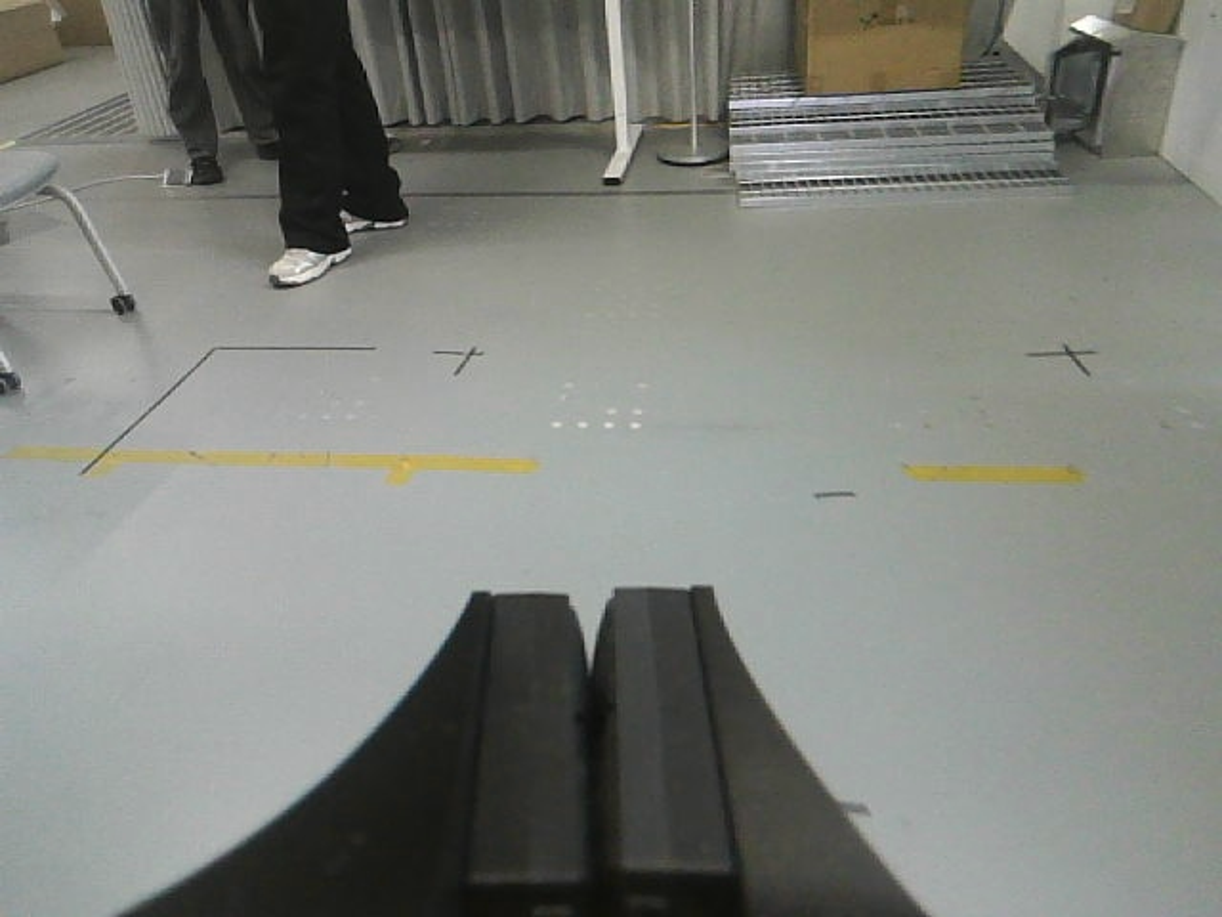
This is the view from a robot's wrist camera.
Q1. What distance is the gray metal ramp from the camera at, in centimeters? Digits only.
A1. 286.9

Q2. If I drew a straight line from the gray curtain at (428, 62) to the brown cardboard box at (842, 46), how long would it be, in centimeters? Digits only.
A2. 161.1

